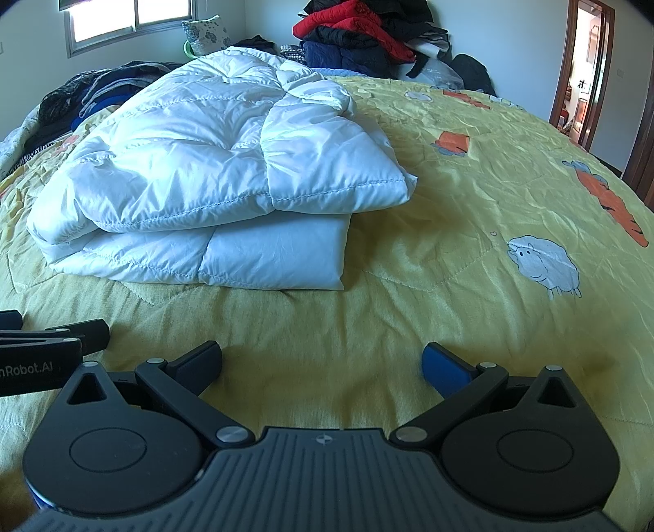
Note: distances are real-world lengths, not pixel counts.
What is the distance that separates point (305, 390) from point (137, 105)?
0.809ft

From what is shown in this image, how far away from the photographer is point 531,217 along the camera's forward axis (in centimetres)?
25.0

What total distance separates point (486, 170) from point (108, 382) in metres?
0.393

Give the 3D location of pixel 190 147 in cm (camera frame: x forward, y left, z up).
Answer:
(14.7, 7.4, 7.1)

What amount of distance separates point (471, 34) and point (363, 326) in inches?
89.41

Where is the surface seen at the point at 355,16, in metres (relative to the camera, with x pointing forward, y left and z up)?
(1.158, -0.168, 1.352)

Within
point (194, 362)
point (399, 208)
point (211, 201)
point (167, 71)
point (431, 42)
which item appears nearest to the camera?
point (194, 362)

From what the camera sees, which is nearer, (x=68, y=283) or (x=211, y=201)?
(x=211, y=201)

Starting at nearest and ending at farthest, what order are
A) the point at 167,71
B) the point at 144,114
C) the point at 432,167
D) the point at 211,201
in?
the point at 211,201 < the point at 144,114 < the point at 432,167 < the point at 167,71

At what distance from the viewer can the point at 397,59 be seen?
1.377 meters

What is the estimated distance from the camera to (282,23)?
193.9 cm

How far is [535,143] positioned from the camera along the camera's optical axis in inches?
17.02

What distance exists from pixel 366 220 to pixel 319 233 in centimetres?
6.6

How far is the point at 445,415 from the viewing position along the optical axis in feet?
0.207

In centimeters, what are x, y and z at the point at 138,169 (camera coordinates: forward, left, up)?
(14.9, 10.9, 6.3)

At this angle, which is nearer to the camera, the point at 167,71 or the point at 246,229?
the point at 246,229

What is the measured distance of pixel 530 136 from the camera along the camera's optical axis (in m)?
0.456

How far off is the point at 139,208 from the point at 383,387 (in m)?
0.157

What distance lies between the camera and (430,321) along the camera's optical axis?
0.546ft

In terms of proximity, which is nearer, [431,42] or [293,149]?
[293,149]

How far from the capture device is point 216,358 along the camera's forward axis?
0.450ft

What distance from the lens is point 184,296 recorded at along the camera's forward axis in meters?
0.174

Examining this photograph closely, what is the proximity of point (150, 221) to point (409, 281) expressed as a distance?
6.16 inches
